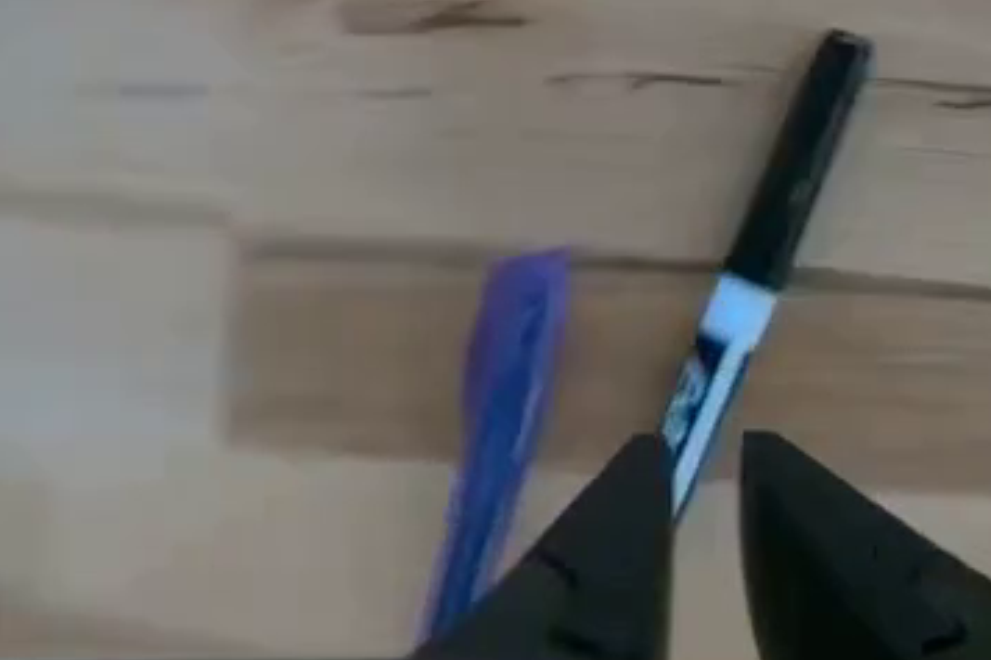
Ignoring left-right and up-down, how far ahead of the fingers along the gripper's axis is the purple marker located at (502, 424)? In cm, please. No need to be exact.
approx. 5 centimeters

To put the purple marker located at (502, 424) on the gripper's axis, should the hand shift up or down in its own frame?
down

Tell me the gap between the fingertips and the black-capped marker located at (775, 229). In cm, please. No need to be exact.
approx. 7 centimeters

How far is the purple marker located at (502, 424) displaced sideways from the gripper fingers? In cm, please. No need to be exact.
3 centimeters to the left

